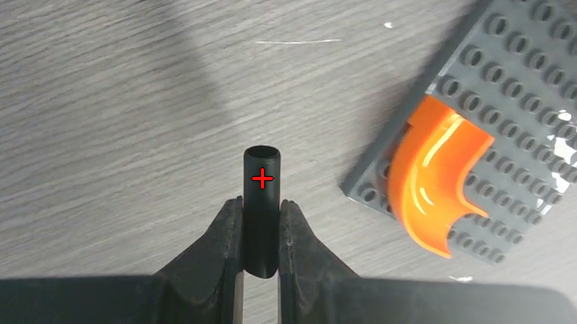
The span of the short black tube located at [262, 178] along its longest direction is 41 millimeters.
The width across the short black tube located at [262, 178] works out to 11 millimeters.
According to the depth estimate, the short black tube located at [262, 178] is 119 millimeters from the camera.
